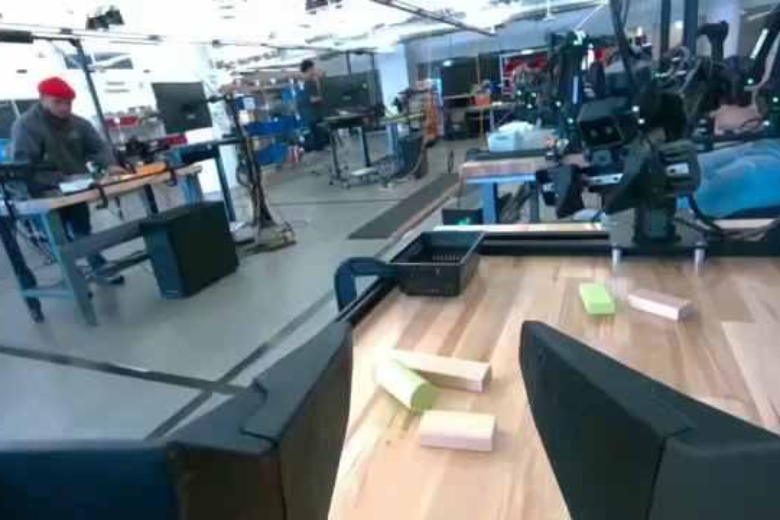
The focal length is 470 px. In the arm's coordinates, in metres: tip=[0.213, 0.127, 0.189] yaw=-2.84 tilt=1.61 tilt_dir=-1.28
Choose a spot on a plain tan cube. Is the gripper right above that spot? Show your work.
Plain tan cube: at (457, 431)
Spot straight below the gripper: below the picture
Error right in the picture ≈ 0.010 m
Error up in the picture ≈ 0.211 m
Picture right, in the arm's axes = (cos(yaw), sin(yaw)) = (cos(-2.84), sin(-2.84)) = (-0.955, -0.297)
Picture up, in the arm's axes = (-sin(yaw), cos(yaw)) = (0.297, -0.955)
Move = error right × picture right + error up × picture up = 0.010 × (-0.955, -0.297) + 0.211 × (0.297, -0.955) = (0.053, -0.204) m
Goal = tip + move = (0.213, 0.127) + (0.053, -0.204) = (0.266, -0.077) m
Distance to move = √(0.053² + (-0.204)²) = 0.211 m
Lined up (within 0.02 m)? 0.211 ≥ 0.02, so no
